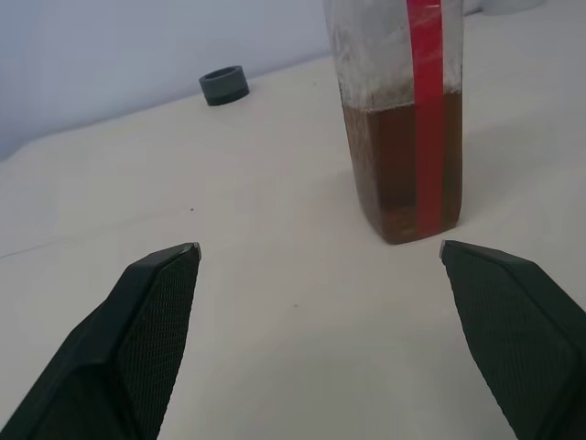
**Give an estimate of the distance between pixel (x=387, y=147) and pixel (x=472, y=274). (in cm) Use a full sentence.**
The 3D distance between pixel (x=387, y=147) and pixel (x=472, y=274) comes to 8.9 cm.

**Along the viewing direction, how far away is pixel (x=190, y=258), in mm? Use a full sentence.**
From the viewpoint of this photo, pixel (x=190, y=258) is 96 mm away.

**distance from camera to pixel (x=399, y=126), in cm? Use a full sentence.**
The camera is separated from pixel (x=399, y=126) by 15.7 cm.

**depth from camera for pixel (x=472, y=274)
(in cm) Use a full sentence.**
The depth of pixel (x=472, y=274) is 8.7 cm.

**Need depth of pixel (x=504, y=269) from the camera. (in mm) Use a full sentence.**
Pixel (x=504, y=269) sits 74 mm from the camera.

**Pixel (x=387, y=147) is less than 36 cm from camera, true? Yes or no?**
Yes

